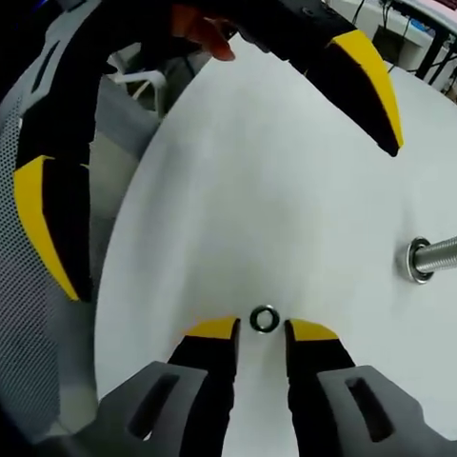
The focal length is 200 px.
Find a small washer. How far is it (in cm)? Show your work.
Position in the image: (266, 319)
Edges: (249, 318), (279, 318)
Apparent size = 279 - 249 = 30 px
Real size ~ 1.9 cm
Depth = focal length * real size / apparent size = 200 * 1.9 / 30 = 12.7 cm
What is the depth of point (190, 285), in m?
0.130
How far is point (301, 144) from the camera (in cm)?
15.5
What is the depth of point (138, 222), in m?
0.143
